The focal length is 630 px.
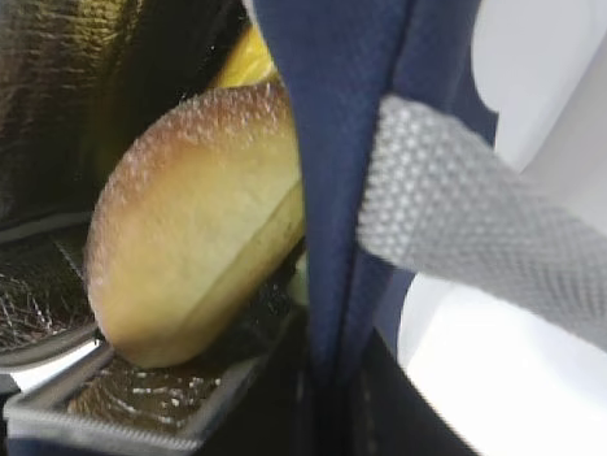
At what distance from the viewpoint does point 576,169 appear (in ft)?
0.886

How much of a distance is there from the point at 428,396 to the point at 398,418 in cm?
23.7

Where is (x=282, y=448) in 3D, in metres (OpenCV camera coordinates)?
(-0.002, 0.026, 0.075)

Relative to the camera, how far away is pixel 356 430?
0.081 metres

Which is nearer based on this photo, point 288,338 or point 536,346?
point 288,338

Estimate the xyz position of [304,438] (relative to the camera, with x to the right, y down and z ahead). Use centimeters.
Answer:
(0.0, 2.6, 7.9)

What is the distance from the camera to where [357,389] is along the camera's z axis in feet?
0.293

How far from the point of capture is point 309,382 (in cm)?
9.2

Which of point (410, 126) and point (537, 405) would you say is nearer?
point (410, 126)

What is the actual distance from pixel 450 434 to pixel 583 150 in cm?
22.4

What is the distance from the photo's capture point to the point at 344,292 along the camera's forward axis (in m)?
0.094

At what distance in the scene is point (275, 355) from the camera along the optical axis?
0.324 feet

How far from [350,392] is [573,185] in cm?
21.6

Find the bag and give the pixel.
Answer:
(343, 87)

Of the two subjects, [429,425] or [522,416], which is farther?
[522,416]

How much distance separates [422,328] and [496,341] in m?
0.036

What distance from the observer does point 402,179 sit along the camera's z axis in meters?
0.089

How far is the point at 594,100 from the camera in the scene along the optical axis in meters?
0.266

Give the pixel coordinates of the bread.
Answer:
[196,230]
